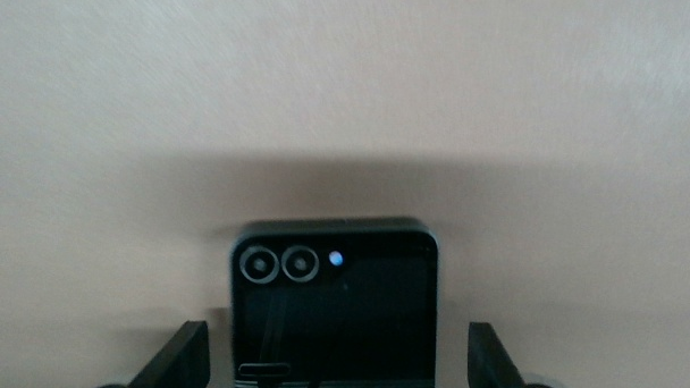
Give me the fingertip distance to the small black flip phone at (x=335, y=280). 1.1 inches.
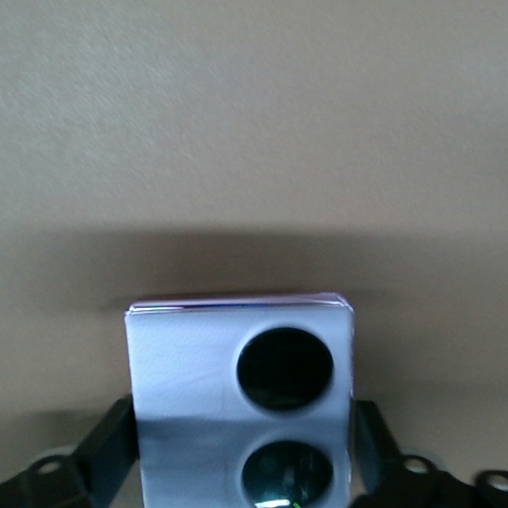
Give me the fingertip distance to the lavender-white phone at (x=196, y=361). 1.9 inches.
